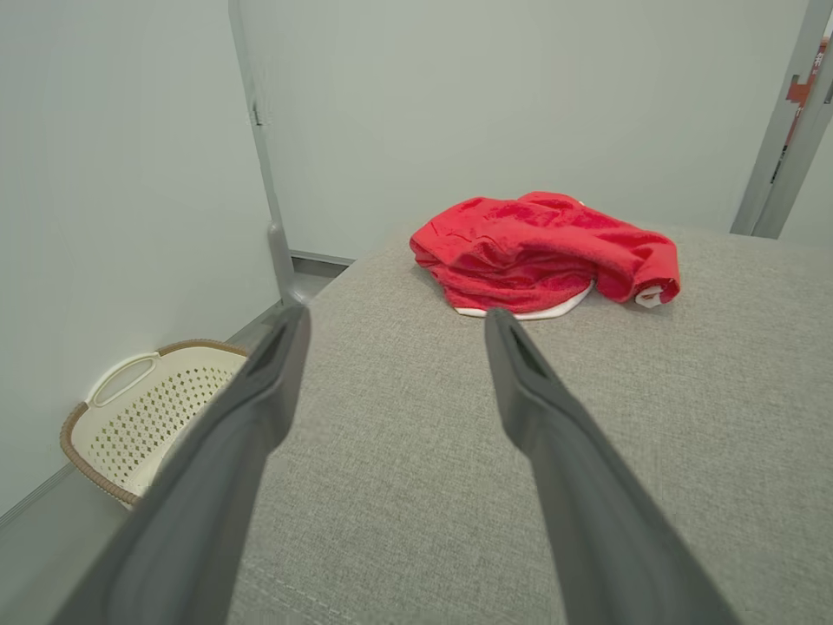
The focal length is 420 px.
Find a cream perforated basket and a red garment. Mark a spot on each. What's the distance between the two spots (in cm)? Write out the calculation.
Cream perforated basket: at (120, 430), depth ≈ 61.9 cm
Red garment: at (513, 254), depth ≈ 31.1 cm
Offset in the image plane ≈ 53.9 cm
Depth offset = 61.9 - 31.1 = 30.8 cm
Distance = sqrt(offset in the image plane^2 + depth offset^2) = sqrt(53.9^2 + 30.8^2) = 62.1 cm
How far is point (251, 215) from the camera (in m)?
0.77
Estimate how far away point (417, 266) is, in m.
0.42
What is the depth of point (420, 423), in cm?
25.7
